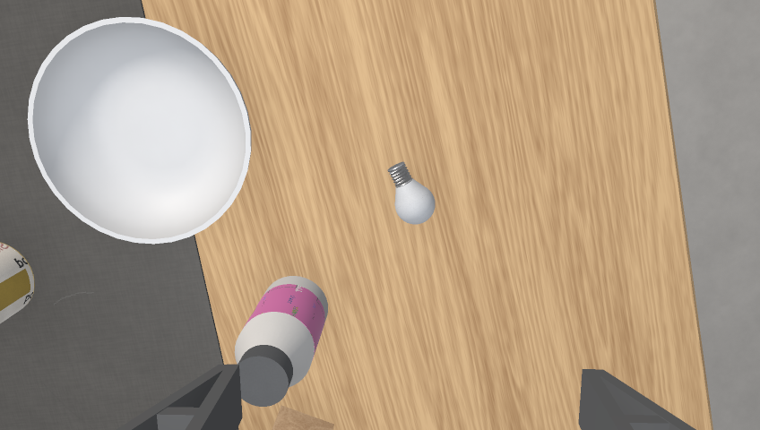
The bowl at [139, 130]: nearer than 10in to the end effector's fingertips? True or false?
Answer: False.
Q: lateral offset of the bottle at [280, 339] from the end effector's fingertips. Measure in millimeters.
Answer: About 70mm left, I think.
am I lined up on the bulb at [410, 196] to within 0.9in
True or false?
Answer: True.
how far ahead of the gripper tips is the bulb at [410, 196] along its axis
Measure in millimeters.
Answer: 260mm in the pointing direction.
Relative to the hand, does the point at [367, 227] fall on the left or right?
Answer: Left, as far as I can tell.
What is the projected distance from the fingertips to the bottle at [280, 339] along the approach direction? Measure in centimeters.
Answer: 20.7cm forward.
